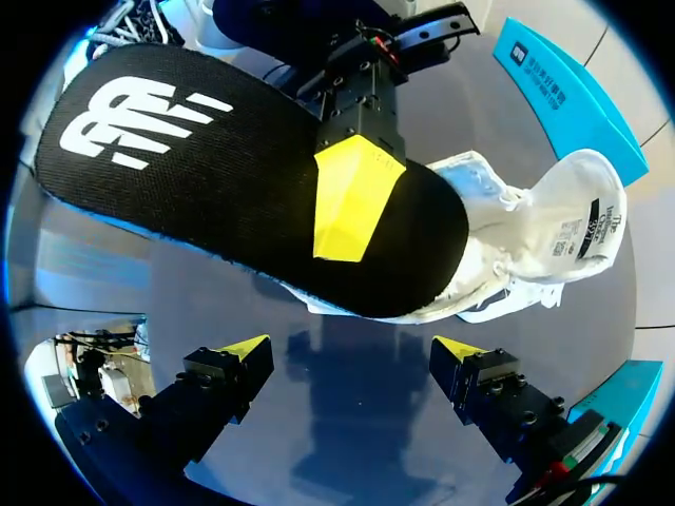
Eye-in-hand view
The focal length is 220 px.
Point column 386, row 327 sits 19.8 cm from the camera.
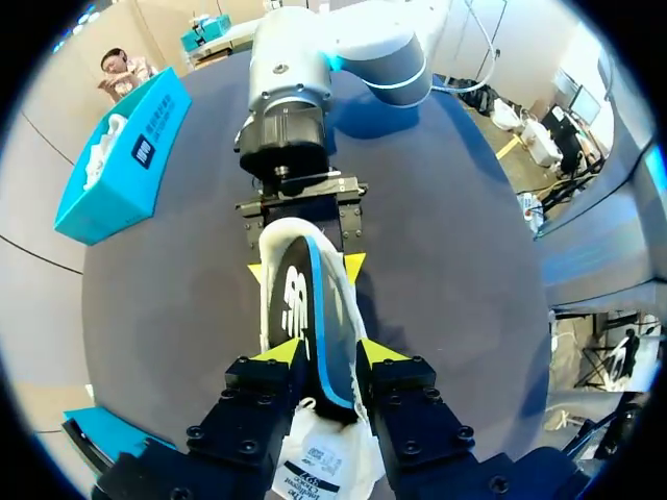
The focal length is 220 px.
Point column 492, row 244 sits 25.5 cm from the camera.
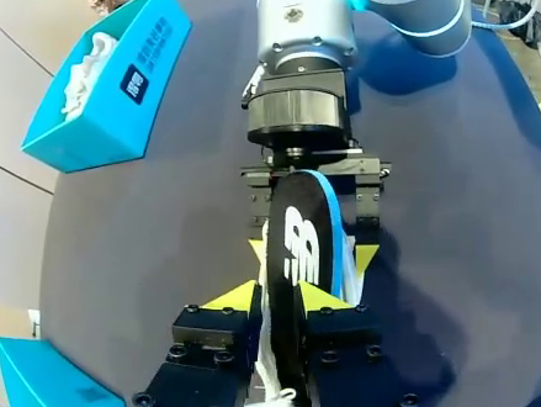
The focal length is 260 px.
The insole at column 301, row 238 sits 13.7 cm from the camera.
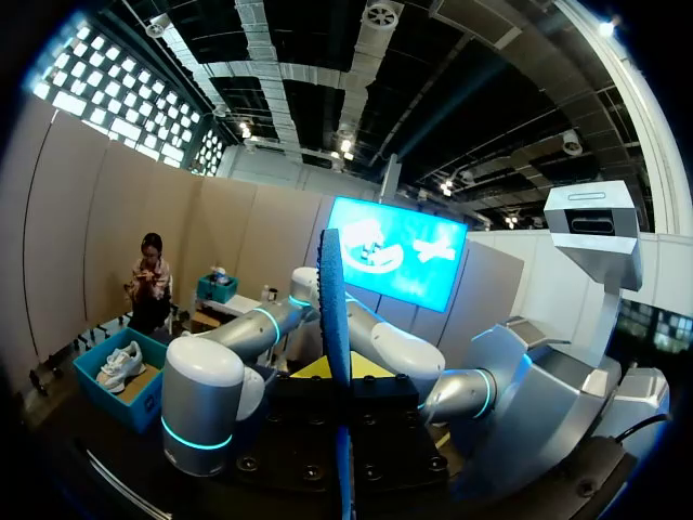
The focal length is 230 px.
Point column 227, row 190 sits 230.7 cm from the camera.
